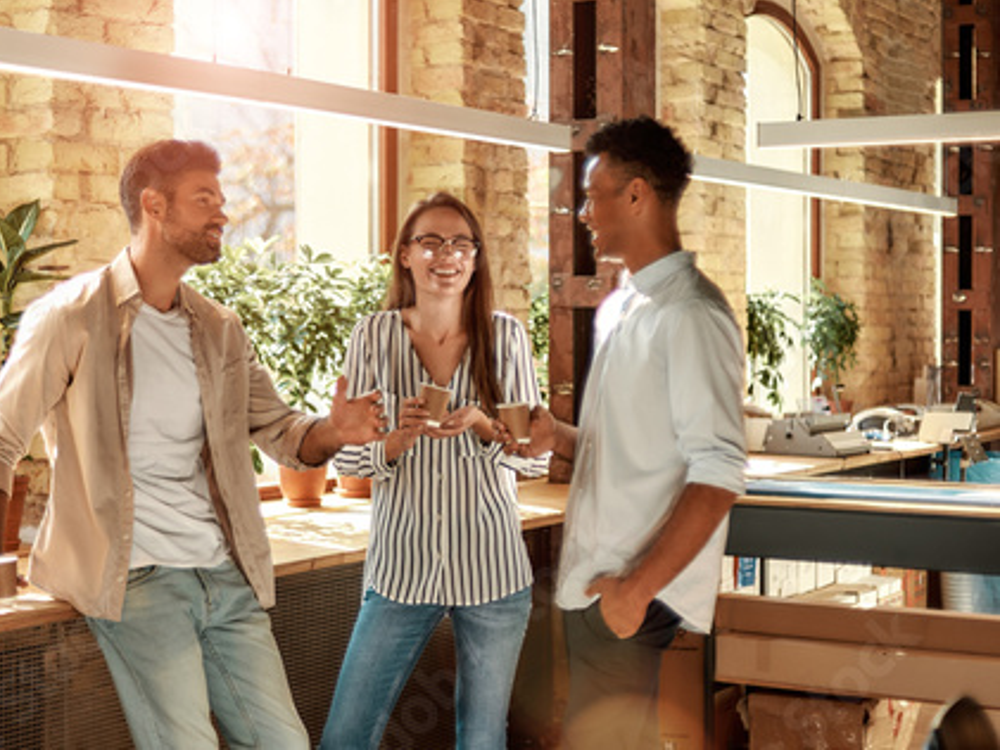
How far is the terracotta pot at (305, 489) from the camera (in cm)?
475.4
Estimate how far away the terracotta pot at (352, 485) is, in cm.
504.7
